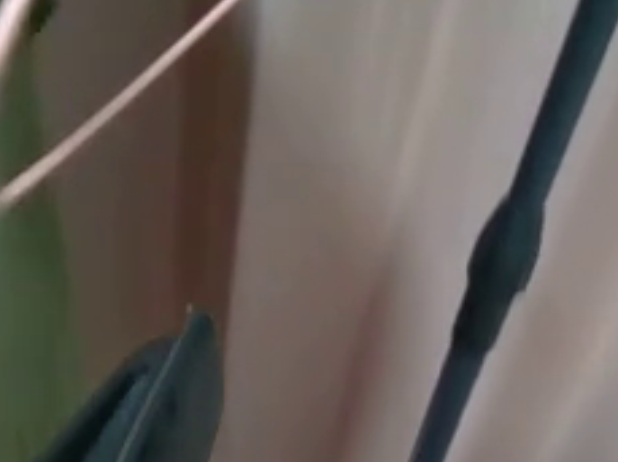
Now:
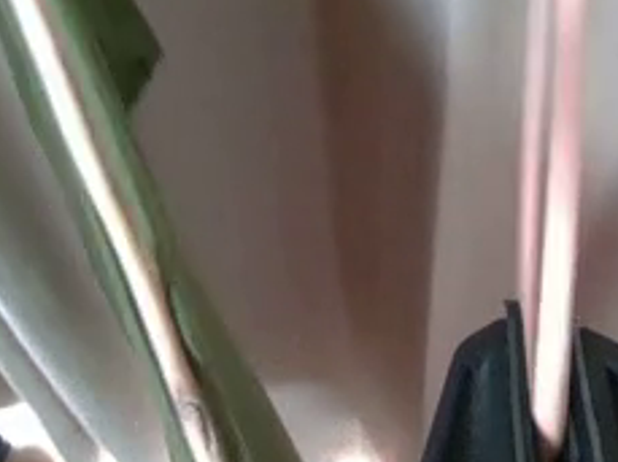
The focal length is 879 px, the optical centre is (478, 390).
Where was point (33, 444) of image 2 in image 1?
out of view
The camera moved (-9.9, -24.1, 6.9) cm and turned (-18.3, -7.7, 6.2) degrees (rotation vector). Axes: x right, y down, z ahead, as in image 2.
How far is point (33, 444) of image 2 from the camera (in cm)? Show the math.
Same point in image 1: out of view, so can't triangulate
Depth by eye ≈ 109.1 cm
